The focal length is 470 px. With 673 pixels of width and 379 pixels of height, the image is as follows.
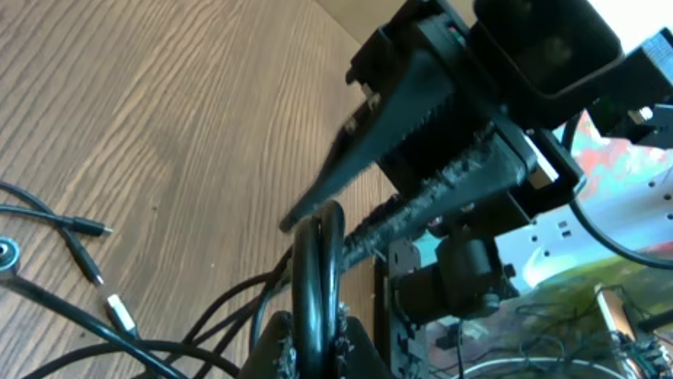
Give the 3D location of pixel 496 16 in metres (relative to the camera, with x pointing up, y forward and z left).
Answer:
(0.059, 0.159, -0.054)

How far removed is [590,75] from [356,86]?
715 mm

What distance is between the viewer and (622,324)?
1465mm

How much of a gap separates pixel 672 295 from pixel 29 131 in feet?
5.95

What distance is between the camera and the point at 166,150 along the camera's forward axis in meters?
0.46

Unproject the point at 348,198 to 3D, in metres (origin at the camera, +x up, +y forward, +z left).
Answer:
(-0.013, 0.659, -0.017)

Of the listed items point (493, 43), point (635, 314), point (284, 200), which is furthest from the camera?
point (635, 314)

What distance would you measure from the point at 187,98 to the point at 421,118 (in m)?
0.40

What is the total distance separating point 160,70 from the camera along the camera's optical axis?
50.1 centimetres

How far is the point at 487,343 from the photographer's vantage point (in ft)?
5.68

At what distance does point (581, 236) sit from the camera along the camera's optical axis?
46.1 centimetres

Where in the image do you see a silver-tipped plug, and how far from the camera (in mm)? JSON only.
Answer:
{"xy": [112, 311], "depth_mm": 350}

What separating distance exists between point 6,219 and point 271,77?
1.310 feet

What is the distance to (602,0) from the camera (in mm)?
126

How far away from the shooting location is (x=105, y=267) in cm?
36.3

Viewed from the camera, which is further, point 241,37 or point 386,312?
point 241,37

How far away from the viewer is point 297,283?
0.285ft

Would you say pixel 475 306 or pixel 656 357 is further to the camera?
pixel 656 357
